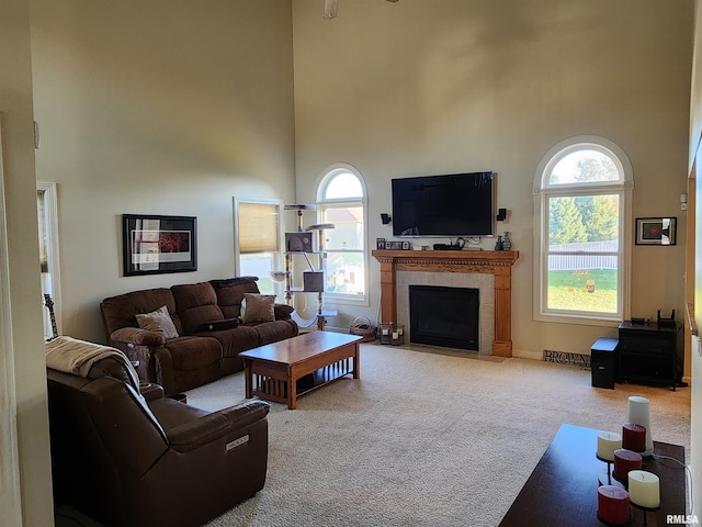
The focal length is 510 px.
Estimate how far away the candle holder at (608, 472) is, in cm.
231.9
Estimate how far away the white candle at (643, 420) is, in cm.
263.5
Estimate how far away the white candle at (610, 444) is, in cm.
247.7
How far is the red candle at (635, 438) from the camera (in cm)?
252.9
